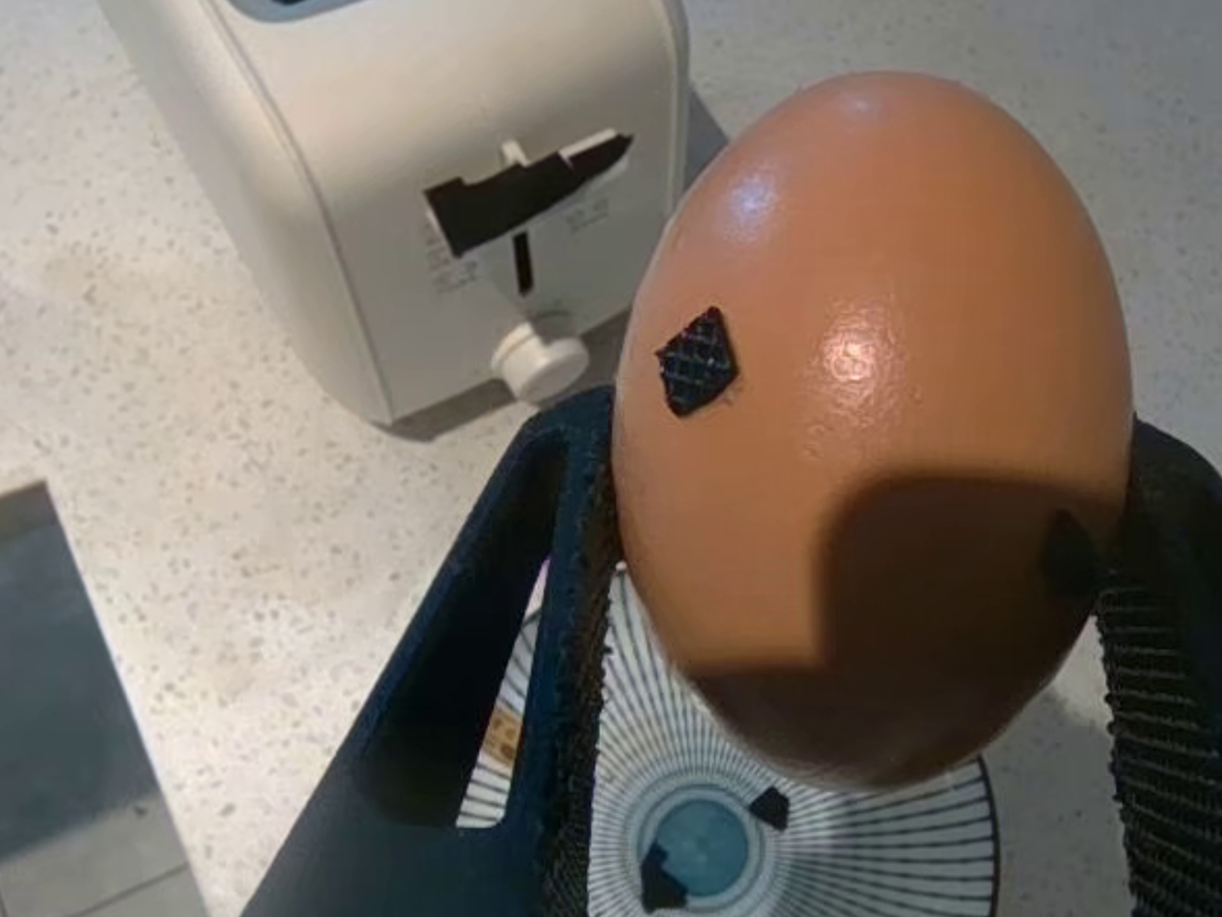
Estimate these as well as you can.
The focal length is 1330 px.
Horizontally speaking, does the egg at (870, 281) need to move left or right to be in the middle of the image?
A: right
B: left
B

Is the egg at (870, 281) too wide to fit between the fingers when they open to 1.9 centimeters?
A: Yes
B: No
A

